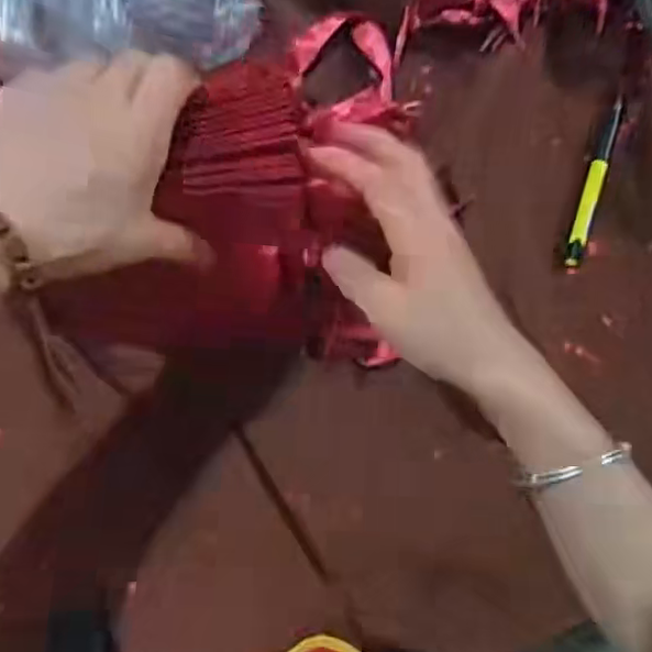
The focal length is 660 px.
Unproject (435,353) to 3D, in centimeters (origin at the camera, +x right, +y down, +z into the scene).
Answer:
(5.3, 1.3, 31.3)

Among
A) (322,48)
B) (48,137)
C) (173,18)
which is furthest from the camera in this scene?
(322,48)

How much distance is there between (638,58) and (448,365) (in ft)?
0.953

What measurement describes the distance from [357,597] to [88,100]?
1.003ft

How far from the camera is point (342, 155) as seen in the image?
12.37 inches

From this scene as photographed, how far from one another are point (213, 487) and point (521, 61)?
1.153 ft

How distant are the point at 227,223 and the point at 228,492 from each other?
0.586 feet

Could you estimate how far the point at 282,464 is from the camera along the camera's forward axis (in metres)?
0.413

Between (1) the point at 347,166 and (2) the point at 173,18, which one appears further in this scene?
(2) the point at 173,18

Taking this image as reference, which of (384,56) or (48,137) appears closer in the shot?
(48,137)

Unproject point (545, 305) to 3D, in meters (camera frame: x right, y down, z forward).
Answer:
(0.148, -0.014, 0.438)

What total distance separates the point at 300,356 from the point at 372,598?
15.4cm

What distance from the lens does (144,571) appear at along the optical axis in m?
0.398

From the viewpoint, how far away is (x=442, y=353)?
31.4 centimetres

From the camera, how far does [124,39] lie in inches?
15.79

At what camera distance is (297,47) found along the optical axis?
0.461 m

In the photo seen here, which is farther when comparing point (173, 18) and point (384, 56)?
point (384, 56)

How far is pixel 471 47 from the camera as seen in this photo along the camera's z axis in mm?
464

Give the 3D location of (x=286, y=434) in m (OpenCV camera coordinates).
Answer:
(-0.024, 0.069, 0.416)

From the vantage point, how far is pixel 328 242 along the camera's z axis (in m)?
0.340

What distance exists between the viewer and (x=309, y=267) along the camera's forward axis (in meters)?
0.341

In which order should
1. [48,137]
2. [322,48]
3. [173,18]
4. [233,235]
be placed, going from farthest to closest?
[322,48] → [173,18] → [233,235] → [48,137]

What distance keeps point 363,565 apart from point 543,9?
15.11 inches
